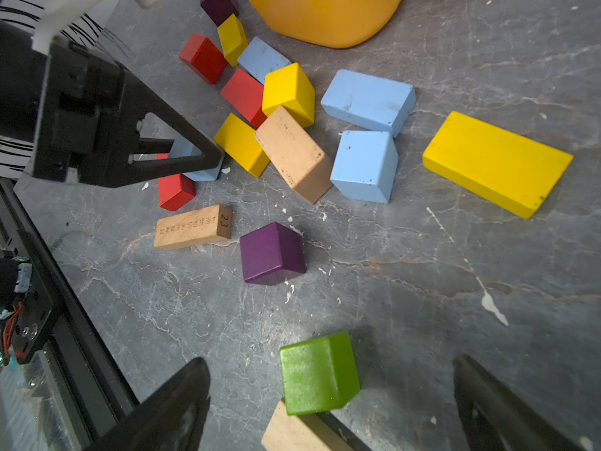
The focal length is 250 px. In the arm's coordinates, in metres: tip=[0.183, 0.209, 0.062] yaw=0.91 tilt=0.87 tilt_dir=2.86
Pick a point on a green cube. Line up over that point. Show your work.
Green cube: pixel (319, 373)
Where the gripper would land: (369, 350)
Gap right in the picture ≈ -0.017 m
Gap up in the picture ≈ -0.007 m
Picture right, in the arm's axes = (cos(yaw), sin(yaw)) = (cos(0.91), sin(0.91)) = (0.614, 0.790)
Picture up, in the arm's axes = (-sin(yaw), cos(yaw)) = (-0.790, 0.614)
Move = gap right * picture right + gap up * picture up = -0.017 * (0.614, 0.790) + (-0.007) * (-0.790, 0.614) = (-0.005, -0.018) m
Target = tip + move = (0.183, 0.209) + (-0.005, -0.018) = (0.178, 0.191) m
Distance to move = sqrt((-0.005)^2 + (-0.018)^2) = 0.019 m
Lined up before moving (within 0.02 m)? 0.019 < 0.02, so yes
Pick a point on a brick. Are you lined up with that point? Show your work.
Brick: pixel (367, 102)
Where the gripper would land: (369, 350)
Gap right in the picture ≈ 0.010 m
Gap up in the picture ≈ 0.143 m
Picture right, in the arm's axes = (cos(yaw), sin(yaw)) = (cos(0.91), sin(0.91)) = (0.614, 0.790)
Picture up, in the arm's axes = (-sin(yaw), cos(yaw)) = (-0.790, 0.614)
Move = gap right * picture right + gap up * picture up = 0.010 * (0.614, 0.790) + 0.143 * (-0.790, 0.614) = (-0.107, 0.096) m
Target = tip + move = (0.183, 0.209) + (-0.107, 0.096) = (0.076, 0.305) m
Distance to move = sqrt((-0.107)^2 + 0.096^2) = 0.144 m
Lined up (within 0.02 m)? 0.144 >= 0.02, so no
